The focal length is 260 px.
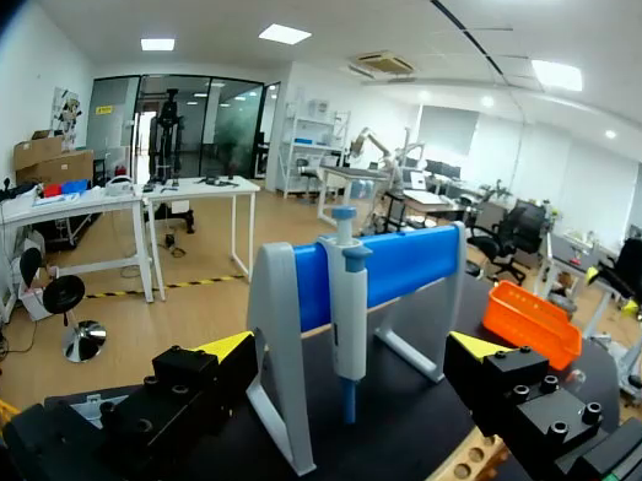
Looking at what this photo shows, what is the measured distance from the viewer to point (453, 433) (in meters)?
0.276

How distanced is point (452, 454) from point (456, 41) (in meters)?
3.359

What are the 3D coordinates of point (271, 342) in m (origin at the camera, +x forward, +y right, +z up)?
(0.189, -0.039, -0.079)

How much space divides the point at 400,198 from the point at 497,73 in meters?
2.555

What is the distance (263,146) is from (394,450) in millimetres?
6027

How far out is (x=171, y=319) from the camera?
4.701 ft

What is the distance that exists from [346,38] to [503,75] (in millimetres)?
2215

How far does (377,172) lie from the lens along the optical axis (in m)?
3.577

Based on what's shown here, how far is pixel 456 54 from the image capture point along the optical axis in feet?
7.709

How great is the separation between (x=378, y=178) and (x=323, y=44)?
2.255 metres

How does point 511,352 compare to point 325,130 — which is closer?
point 511,352

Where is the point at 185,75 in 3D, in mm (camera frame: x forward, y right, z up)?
(4023, -2869, 3327)

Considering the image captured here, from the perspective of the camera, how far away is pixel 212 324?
1485 millimetres

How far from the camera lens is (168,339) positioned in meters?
1.277

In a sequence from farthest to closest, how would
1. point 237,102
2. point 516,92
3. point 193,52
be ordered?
point 237,102
point 193,52
point 516,92

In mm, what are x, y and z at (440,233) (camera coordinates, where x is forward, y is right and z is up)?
(304, 149, 9)

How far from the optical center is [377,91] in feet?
16.463

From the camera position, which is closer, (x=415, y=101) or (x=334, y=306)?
(x=334, y=306)

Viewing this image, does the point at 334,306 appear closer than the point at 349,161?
Yes

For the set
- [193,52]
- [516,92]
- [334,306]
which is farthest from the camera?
[193,52]

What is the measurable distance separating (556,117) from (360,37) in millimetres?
3403

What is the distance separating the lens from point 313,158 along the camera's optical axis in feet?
15.447

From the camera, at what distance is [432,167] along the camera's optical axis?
549.7cm
